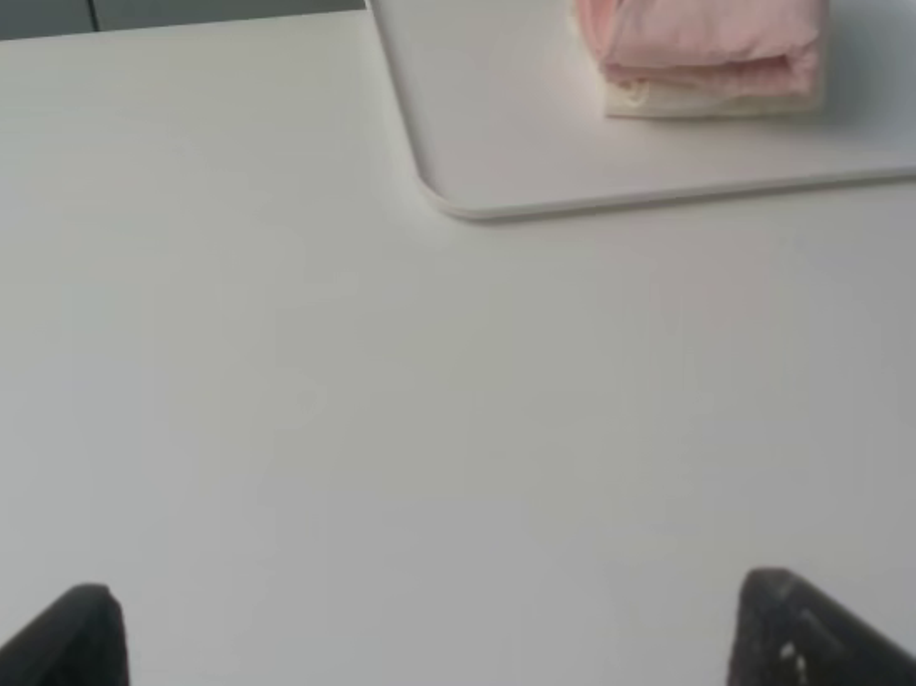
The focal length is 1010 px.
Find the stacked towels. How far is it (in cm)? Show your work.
Pixel: (699, 30)
Edge pixels: (584, 40), (825, 40)
Span in pixels = 825 − 584 = 241 px
Actual span ≈ 12.9 cm
Depth = focal length × actual span ÷ span in pixels = 1010 × 12.9 ÷ 241 = 54.1 cm
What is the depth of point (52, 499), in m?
0.430
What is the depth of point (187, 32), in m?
0.638
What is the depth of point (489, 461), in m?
0.452
